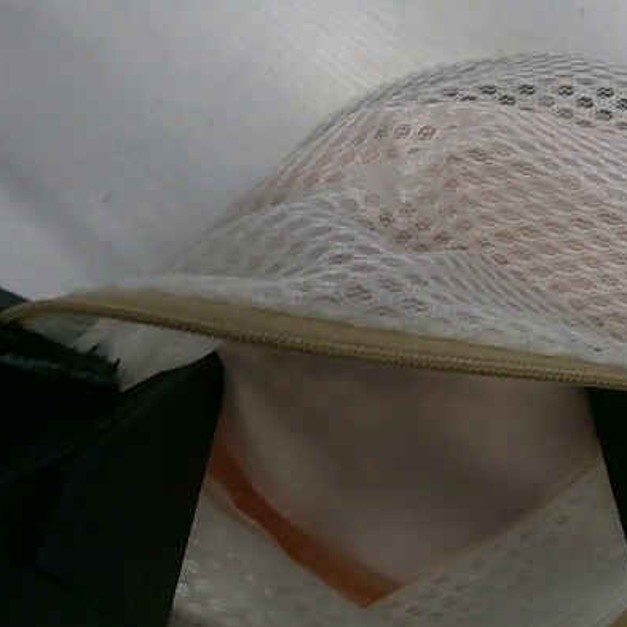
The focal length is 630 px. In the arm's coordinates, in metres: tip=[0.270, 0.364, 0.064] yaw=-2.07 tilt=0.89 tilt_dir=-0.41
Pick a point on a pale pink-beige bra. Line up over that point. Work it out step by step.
Pale pink-beige bra: at (393, 460)
Going straight down, the gripper lands at: (399, 351)
Gap right in the picture ≈ 0.000 m
Gap up in the picture ≈ -0.024 m
Picture right, in the arm's axes = (cos(yaw), sin(yaw)) = (cos(-2.07), sin(-2.07)) = (-0.479, -0.878)
Picture up, in the arm's axes = (-sin(yaw), cos(yaw)) = (0.878, -0.479)
Move = gap right * picture right + gap up * picture up = 0.000 * (-0.479, -0.878) + (-0.024) * (0.878, -0.479) = (-0.021, 0.011) m
Target = tip + move = (0.270, 0.364) + (-0.021, 0.011) = (0.249, 0.375) m
Distance to move = sqrt((-0.021)^2 + 0.011^2) = 0.024 m
Lined up to begin with (within 0.02 m)? 0.024 >= 0.02, so no
